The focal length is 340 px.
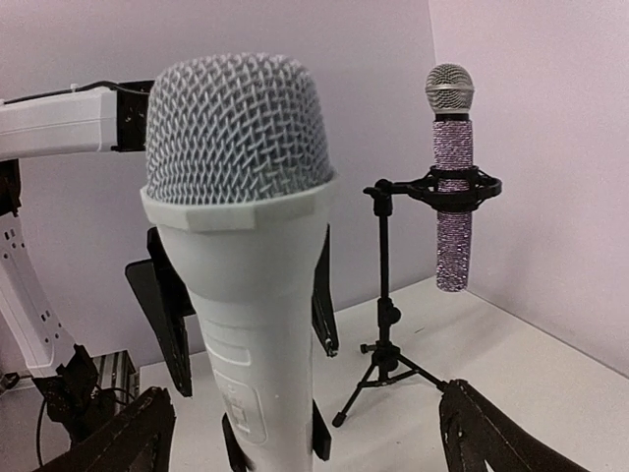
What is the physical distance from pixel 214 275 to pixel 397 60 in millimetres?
696

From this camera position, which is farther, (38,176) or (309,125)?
(38,176)

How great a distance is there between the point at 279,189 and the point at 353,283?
0.667 metres

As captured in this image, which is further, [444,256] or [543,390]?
[543,390]

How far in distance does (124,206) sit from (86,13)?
0.336 metres

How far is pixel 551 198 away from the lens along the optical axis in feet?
1.617

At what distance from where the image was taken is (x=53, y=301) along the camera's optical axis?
48.3 cm

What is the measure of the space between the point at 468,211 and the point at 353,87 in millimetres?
396

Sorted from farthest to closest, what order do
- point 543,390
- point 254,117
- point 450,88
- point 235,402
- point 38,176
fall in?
point 38,176, point 543,390, point 450,88, point 235,402, point 254,117

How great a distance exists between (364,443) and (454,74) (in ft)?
1.454

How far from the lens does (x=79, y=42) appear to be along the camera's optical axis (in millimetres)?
392

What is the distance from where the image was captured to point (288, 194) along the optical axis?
0.238 ft

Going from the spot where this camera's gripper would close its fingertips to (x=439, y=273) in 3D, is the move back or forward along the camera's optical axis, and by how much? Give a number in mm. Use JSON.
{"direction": "forward", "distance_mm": 261}

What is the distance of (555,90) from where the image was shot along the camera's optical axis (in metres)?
0.426

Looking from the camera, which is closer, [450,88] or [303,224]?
[303,224]

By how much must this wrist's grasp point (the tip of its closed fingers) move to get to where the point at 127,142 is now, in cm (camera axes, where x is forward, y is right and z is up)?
(14.5, -14.4, 12.8)

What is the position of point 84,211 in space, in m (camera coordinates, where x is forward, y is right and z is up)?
(0.474, -0.369, 0.041)

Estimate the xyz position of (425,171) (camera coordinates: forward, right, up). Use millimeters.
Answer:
(726, 266, 147)

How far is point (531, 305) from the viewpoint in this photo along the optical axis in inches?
22.57

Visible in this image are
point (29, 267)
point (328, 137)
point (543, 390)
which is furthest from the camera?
point (328, 137)

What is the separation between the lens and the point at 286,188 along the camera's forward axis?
7.3cm

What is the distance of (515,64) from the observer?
0.482 m

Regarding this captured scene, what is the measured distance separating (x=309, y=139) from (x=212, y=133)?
2.2cm

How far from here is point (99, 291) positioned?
51.6 cm

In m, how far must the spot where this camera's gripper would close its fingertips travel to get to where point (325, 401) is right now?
0.421

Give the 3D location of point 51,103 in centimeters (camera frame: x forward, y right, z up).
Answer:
(21.8, -22.1, 11.5)

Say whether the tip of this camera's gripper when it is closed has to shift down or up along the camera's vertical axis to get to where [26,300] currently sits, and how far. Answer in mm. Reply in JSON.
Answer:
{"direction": "down", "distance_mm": 22}
